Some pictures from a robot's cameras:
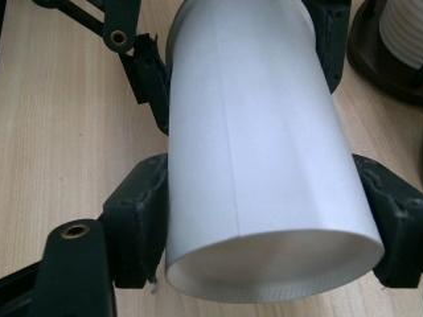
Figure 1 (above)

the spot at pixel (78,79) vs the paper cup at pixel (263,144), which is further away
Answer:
The spot at pixel (78,79)
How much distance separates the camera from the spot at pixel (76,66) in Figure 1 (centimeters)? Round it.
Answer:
24 cm
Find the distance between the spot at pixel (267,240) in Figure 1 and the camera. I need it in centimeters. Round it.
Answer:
6 cm
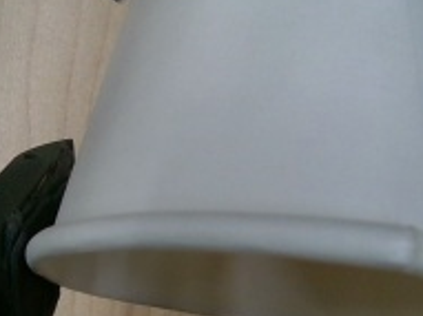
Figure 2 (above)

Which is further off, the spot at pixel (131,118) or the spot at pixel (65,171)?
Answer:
The spot at pixel (65,171)
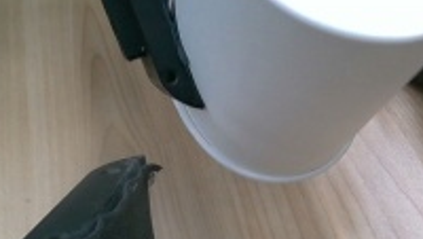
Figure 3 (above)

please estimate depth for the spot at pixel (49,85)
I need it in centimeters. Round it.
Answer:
29 cm
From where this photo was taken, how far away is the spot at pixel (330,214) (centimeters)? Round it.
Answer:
20 cm
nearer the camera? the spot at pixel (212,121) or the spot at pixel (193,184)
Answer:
The spot at pixel (212,121)
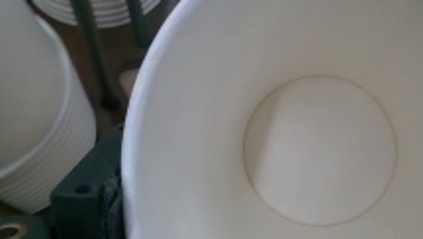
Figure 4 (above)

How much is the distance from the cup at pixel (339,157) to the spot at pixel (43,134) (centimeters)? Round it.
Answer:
10 cm
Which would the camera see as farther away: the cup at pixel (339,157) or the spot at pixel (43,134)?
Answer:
The spot at pixel (43,134)
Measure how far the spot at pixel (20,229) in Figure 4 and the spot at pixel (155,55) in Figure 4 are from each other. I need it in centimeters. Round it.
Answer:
3 cm
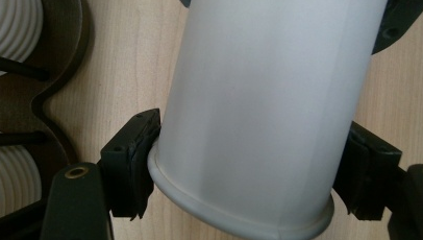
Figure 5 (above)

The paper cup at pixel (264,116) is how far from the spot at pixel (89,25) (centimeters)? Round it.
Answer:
14 cm
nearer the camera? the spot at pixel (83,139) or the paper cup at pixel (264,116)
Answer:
The paper cup at pixel (264,116)
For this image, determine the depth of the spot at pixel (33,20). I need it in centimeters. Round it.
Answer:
13 cm
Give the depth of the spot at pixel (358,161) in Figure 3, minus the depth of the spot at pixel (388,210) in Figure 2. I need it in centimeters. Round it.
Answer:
16 cm
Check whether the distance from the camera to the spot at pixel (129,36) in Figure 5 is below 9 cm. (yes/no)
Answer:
No
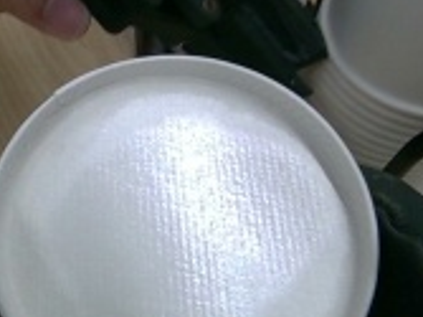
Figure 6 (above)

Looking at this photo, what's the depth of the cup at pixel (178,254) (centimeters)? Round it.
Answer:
8 cm
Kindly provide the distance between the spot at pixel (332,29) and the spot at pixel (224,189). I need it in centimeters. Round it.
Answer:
14 cm
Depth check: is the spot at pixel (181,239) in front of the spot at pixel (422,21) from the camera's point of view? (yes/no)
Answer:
Yes
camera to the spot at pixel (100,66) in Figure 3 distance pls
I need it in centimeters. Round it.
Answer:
29 cm
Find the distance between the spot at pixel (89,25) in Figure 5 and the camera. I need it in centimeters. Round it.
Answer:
15 cm
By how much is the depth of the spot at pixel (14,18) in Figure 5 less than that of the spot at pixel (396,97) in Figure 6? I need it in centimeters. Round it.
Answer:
8 cm
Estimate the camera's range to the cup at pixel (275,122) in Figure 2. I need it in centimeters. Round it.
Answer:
5 cm
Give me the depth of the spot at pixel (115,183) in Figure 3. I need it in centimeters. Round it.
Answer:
9 cm
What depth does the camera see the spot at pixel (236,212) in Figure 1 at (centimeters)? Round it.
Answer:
6 cm
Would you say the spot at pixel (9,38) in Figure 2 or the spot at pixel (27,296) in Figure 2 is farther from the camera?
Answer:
The spot at pixel (9,38) in Figure 2
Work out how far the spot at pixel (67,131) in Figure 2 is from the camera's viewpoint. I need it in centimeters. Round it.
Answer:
17 cm
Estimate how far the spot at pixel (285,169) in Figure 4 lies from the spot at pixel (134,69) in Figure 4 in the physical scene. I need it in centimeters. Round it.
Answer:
13 cm
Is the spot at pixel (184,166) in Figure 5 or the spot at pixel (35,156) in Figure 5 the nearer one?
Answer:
The spot at pixel (184,166) in Figure 5
